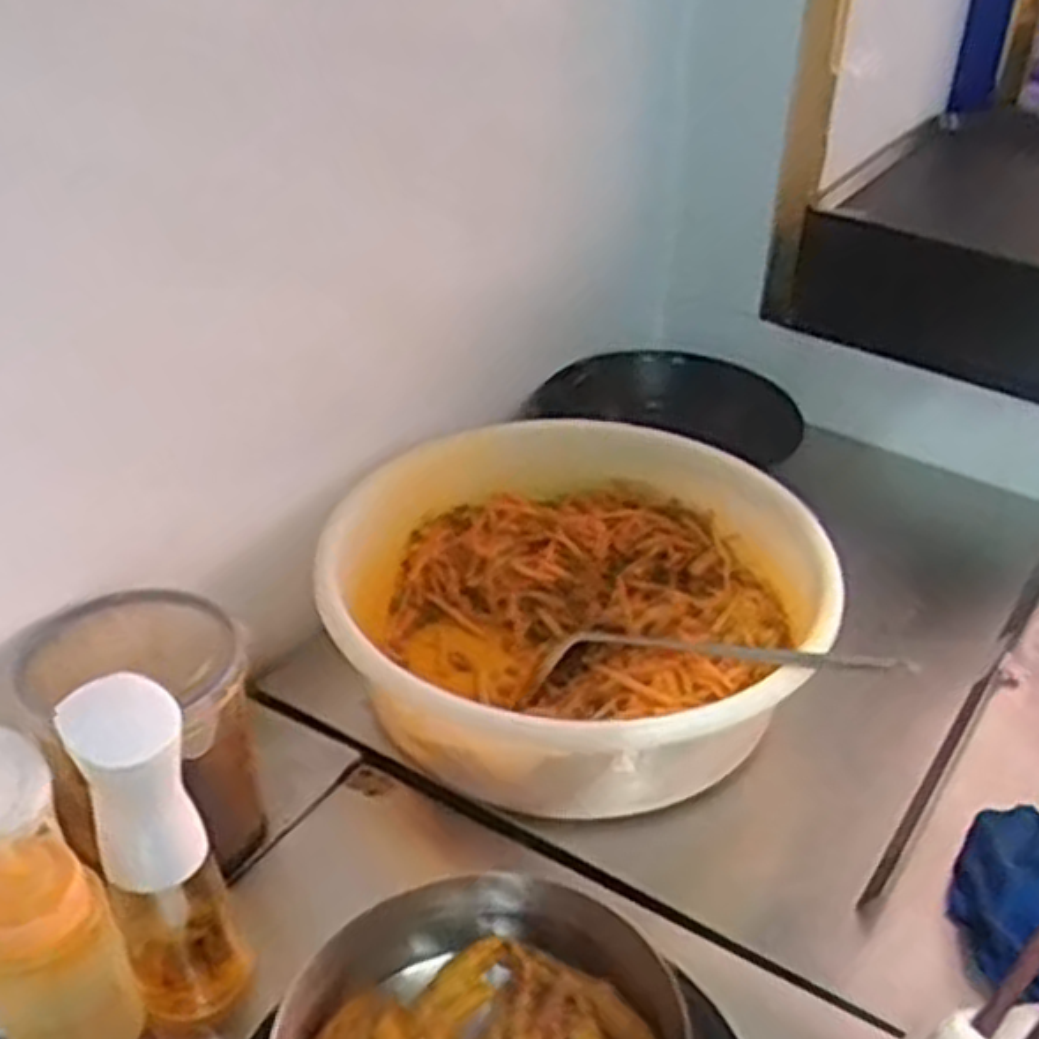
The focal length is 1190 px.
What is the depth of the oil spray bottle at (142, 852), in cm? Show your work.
Endpoints: (106, 674), (217, 1027)
Real size ≈ 19.5 cm
Size in pixels = sqrt((217 - 106)^2 + (1027 - 674)^2) = 370 px
Depth = focal length * real size / size in pixels = 1190 * 19.5 / 370 = 62.7 cm
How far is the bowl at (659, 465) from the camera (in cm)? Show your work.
Endpoints: (315, 606), (844, 606)
Real size ≈ 39.5 cm
Size in pixels = 844 - 315 = 529 px
Depth = focal length * real size / size in pixels = 1190 * 39.5 / 529 = 88.9 cm
